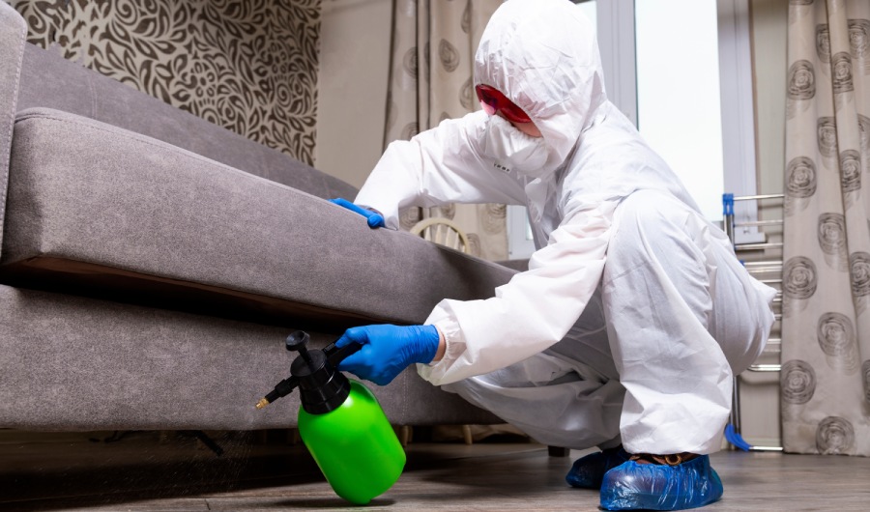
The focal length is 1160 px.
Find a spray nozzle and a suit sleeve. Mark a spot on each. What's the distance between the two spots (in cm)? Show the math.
Spray nozzle: pixel (313, 375), depth ≈ 189.8 cm
Suit sleeve: pixel (526, 302), depth ≈ 205.9 cm
Gap in the image plane ≈ 37.9 cm
Depth gap = 205.9 - 189.8 = 16.1 cm
Straight-line distance = √(gap in the image plane² + depth gap²) = √(37.9² + 16.1²) = 41.2 cm
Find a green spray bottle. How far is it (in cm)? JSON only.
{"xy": [340, 423], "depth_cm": 191.0}
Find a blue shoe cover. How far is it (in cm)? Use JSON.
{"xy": [660, 486], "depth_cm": 201.4}
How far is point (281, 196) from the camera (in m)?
2.181
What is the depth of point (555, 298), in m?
2.084
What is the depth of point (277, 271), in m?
2.161
